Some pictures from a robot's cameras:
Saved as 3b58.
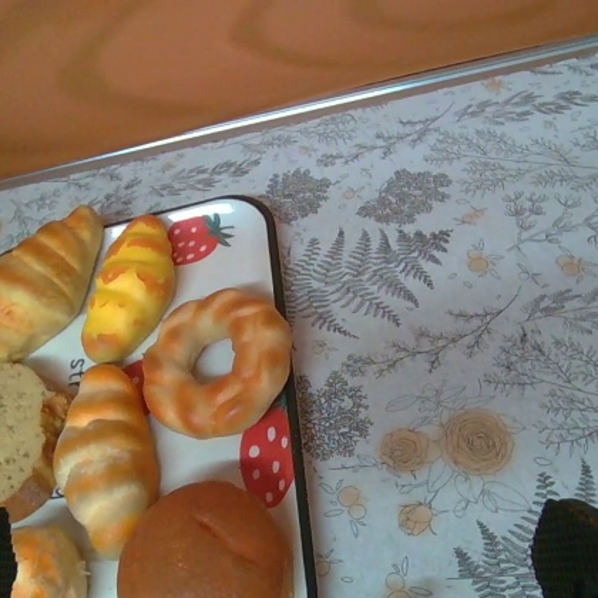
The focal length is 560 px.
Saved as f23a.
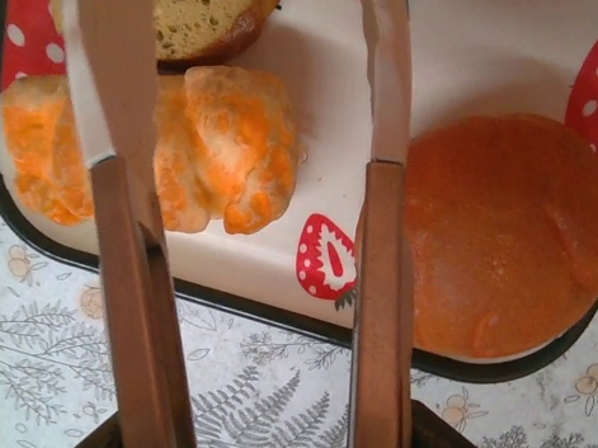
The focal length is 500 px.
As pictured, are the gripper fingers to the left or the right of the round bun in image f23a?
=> Left
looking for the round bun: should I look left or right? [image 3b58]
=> Left
